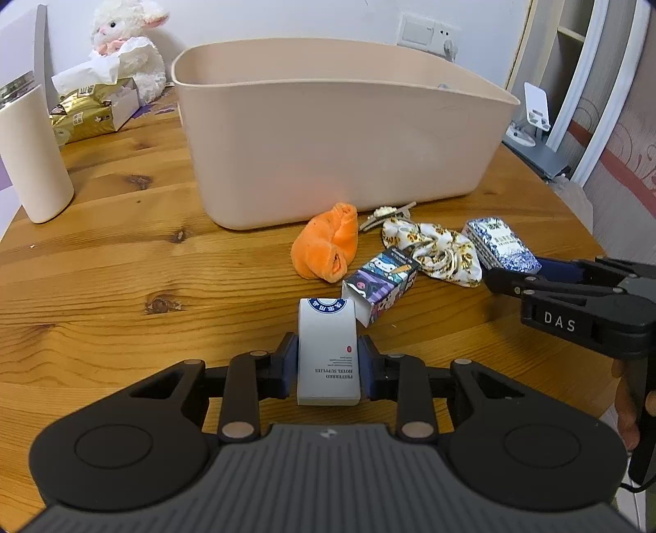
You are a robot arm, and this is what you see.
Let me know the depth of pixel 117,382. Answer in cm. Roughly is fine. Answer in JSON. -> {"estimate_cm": 14}
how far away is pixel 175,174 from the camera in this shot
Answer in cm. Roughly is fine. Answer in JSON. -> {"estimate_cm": 27}
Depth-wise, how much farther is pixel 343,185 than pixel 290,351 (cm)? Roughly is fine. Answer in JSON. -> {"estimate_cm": 9}
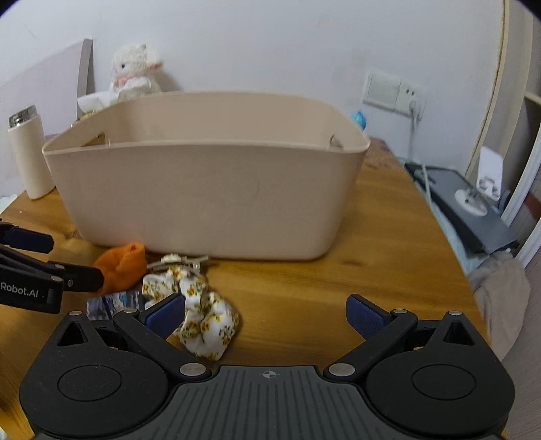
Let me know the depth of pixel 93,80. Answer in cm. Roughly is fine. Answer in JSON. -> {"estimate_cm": 53}
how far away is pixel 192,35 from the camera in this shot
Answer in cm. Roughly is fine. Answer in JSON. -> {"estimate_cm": 46}
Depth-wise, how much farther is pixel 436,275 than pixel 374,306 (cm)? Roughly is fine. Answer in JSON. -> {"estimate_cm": 13}
